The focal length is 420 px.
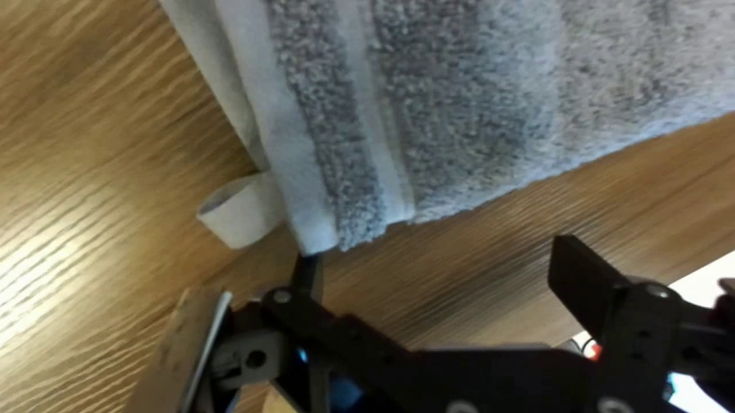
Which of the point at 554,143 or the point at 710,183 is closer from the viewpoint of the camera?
the point at 554,143

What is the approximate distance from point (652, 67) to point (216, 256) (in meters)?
0.17

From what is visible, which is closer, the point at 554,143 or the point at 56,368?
the point at 554,143

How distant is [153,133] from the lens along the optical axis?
0.13 m

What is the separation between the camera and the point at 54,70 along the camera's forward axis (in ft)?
0.39

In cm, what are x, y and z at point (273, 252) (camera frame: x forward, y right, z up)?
(16.3, -3.7, -1.7)

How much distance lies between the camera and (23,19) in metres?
0.11

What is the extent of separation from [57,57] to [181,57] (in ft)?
0.11

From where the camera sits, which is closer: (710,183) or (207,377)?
(207,377)

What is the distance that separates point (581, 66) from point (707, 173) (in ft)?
0.32

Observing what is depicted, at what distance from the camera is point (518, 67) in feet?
0.42

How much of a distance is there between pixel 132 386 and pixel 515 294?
0.587ft

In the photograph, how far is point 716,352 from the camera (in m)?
0.11

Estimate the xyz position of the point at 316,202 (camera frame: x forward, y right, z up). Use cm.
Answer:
(13.5, -1.6, 0.2)

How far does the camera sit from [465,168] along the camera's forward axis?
0.14 metres

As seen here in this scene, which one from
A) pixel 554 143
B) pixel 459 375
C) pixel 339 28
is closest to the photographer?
pixel 459 375

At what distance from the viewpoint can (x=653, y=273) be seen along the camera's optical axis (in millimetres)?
212

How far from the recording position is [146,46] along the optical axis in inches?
4.64

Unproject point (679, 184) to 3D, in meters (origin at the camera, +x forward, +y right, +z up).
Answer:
(0.184, 0.136, 0.010)

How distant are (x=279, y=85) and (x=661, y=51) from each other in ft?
0.40

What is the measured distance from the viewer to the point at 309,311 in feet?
0.35

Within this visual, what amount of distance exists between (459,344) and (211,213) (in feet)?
0.46

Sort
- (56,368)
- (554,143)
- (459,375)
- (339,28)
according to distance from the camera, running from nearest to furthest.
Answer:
(459,375)
(339,28)
(554,143)
(56,368)
